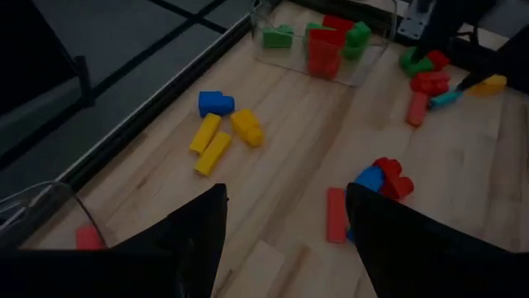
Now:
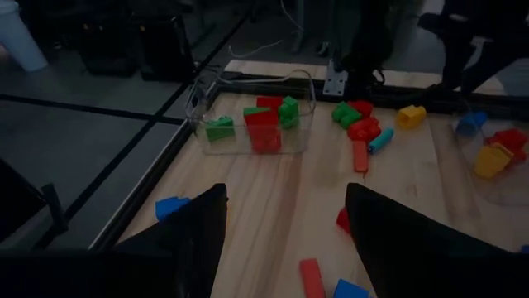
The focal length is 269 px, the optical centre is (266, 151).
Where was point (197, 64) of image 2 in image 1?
out of view
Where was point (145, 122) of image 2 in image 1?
[185, 19]
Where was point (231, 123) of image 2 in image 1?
[291, 34]
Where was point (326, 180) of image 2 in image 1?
[374, 122]
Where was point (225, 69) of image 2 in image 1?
out of view
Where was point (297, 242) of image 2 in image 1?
[329, 170]
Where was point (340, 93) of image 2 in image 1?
[417, 37]
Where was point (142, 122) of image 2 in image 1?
[181, 18]
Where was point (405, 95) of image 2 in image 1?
[485, 59]
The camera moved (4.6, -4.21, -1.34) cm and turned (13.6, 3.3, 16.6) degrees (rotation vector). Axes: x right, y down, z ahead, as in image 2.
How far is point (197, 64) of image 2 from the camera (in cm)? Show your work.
Match in image 1: out of view, so can't triangulate
Estimated depth: about 264.4 cm
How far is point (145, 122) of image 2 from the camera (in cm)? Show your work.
Match in image 1: (185, 19)
Lens distortion: small
With the camera's turn undone = (185, 19) rotated by (-13.6, -3.3, -16.6) degrees = (150, 117)
Parallax in x = 150 - 145 = 5 px, too small to triangulate
Estimated depth: about 210.4 cm
